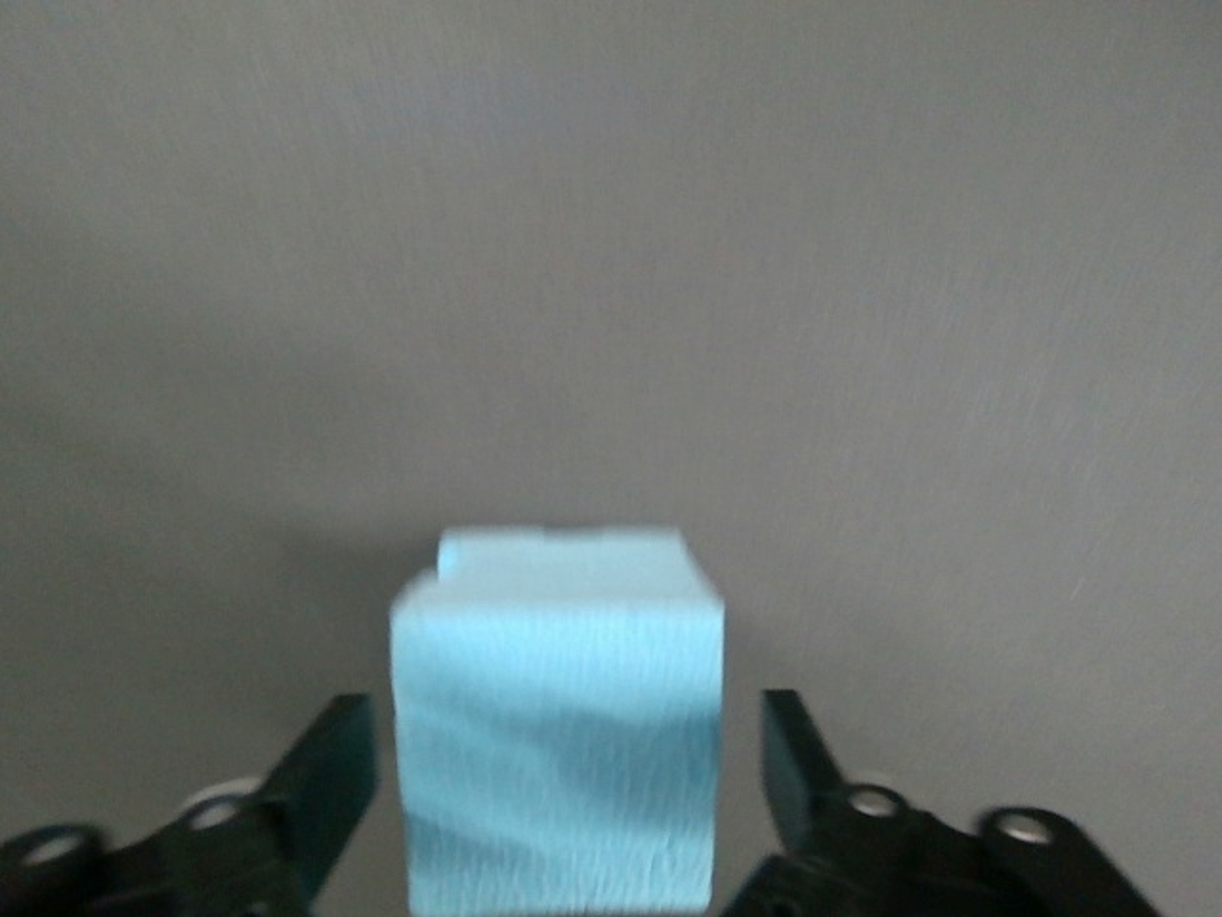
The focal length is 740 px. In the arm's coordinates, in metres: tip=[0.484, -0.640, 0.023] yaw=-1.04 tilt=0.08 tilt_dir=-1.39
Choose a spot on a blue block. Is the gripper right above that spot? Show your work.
Blue block: pixel (560, 738)
Going straight down, the gripper lands at: (570, 746)
Error right in the picture ≈ -0.002 m
Error up in the picture ≈ 0.014 m
Picture right, in the arm's axes = (cos(yaw), sin(yaw)) = (cos(-1.04), sin(-1.04)) = (0.506, -0.862)
Picture up, in the arm's axes = (-sin(yaw), cos(yaw)) = (0.862, 0.506)
Move = error right * picture right + error up * picture up = -0.002 * (0.506, -0.862) + 0.014 * (0.862, 0.506) = (0.011, 0.009) m
New position = tip + move = (0.484, -0.640) + (0.011, 0.009) = (0.495, -0.631) m
Length of the move = sqrt(0.011^2 + 0.009^2) = 0.014 m
Lined up (within 0.02 m)? 0.014 < 0.02, so yes
